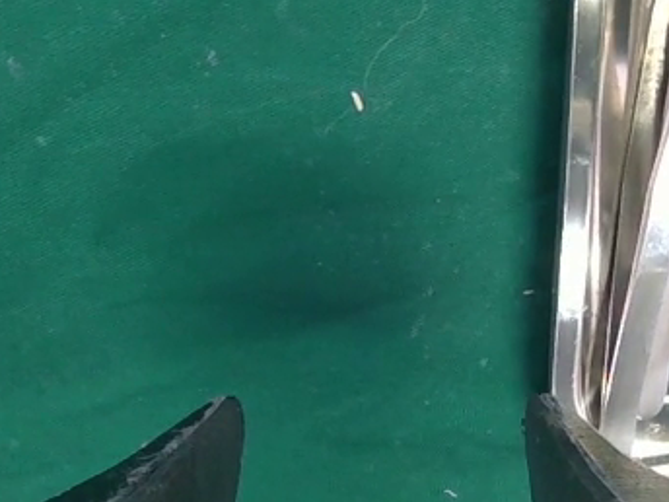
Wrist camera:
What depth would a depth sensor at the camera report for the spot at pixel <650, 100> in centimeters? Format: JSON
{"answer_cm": 16.1}

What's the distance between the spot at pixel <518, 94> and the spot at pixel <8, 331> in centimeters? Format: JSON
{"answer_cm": 12.0}

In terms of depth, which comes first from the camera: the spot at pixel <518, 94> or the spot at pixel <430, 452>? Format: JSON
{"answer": "spot at pixel <518, 94>"}

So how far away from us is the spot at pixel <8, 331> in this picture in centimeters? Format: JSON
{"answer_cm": 17.0}

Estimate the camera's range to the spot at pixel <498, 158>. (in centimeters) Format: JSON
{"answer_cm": 16.6}

